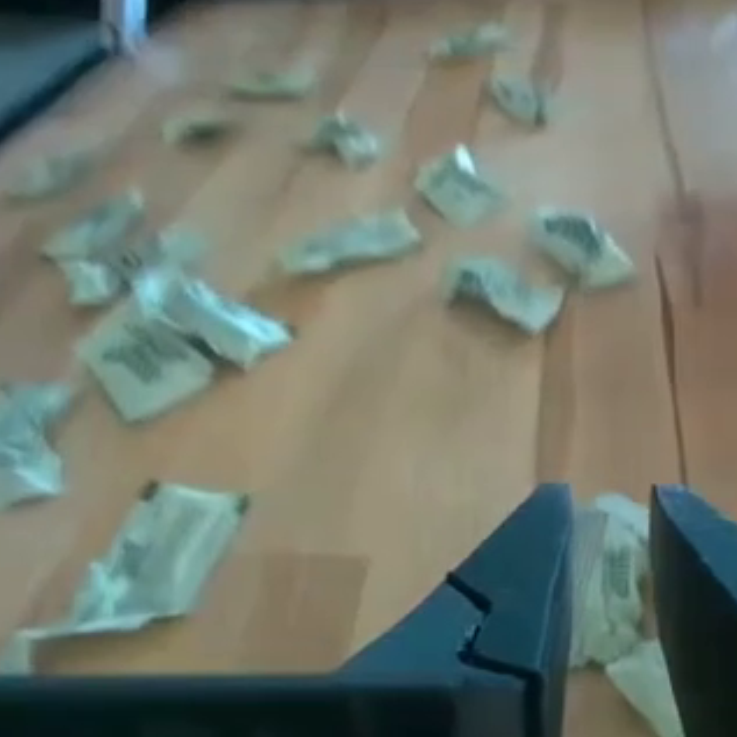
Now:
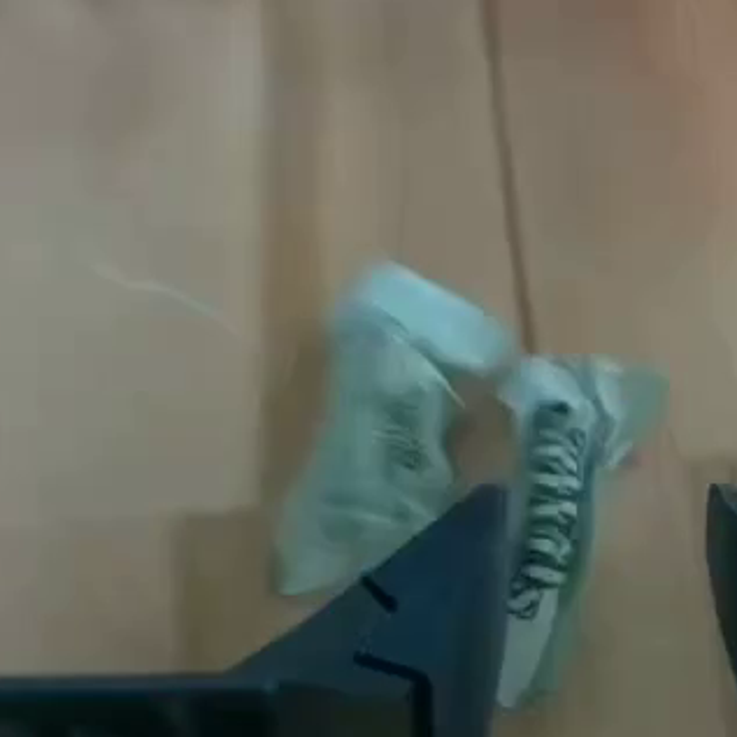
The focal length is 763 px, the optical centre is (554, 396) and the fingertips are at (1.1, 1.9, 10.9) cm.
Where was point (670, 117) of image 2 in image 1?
out of view
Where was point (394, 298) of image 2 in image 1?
[612, 505]
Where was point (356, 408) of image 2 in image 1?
[594, 557]
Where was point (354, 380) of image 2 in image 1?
[589, 542]
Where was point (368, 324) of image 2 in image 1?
[599, 513]
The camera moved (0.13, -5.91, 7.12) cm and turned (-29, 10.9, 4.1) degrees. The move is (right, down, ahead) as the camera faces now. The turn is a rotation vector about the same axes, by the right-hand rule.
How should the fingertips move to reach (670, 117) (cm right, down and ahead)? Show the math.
Match in image 1: out of view, so can't triangulate
Estimated depth ≈ 14.9 cm
Right of the camera = (x − centre x) × depth ÷ focal length = (670 − 554) × 14.9 ÷ 763 = 2.3 cm
Down from the camera = (y − centre y) × depth ÷ focal length = (117 − 396) × 14.9 ÷ 763 = -5.4 cm
From the fingertips = (right, down, depth) − fingertips = (2.3, -5.4, 14.9) − (1.1, 1.9, 10.9) = (1.2, -7.3, 4.0) cm
Is that point where the fingertips would close? no
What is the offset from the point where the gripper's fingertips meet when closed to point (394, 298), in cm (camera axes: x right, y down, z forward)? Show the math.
Match in image 1: (612, 505)
Lens distortion: small
Without the rotation = (612, 505) rotated by (29, -10.9, -4.1) degrees = (456, 105)
Disparity in y = 105 − 298 = -193 px
Pixels from centre = 105 − 396 = -291 px
Depth = (focal length × move down − pixels from centre × move ahead) ÷ disparity = (763 × (-5.91) − (-291) × 7.12) ÷ (-193) = (-4509.33 − (-2071.92)) ÷ (-193) = -2437.41 ÷ (-193) = 12.6 cm
Right of the camera = (x − centre x) × depth ÷ focal length = (394 − 554) × 12.6 ÷ 763 = -2.6 cm
Down from the camera = (y − centre y) × depth ÷ focal length = (298 − 396) × 12.6 ÷ 763 = -1.6 cm
From the fingertips = (right, down, depth) − fingertips = (-2.6, -1.6, 12.6) − (1.1, 1.9, 10.9) = (-3.7, -3.5, 1.7) cm
Is that point where the fingertips would close? no
